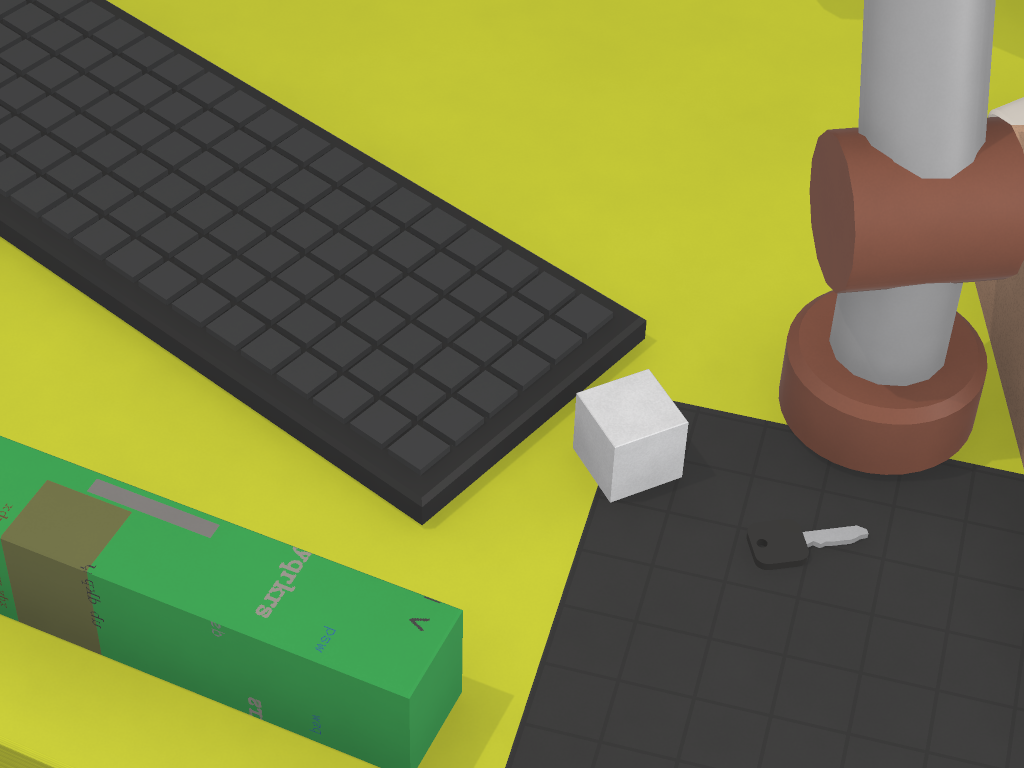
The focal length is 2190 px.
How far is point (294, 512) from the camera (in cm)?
79.5
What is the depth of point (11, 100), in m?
0.931
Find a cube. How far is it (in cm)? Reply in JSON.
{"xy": [629, 435], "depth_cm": 78.4}
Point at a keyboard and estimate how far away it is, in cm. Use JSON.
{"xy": [285, 257], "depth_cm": 86.6}
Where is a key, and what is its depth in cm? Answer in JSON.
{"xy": [793, 542], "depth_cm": 78.6}
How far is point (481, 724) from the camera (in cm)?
73.2
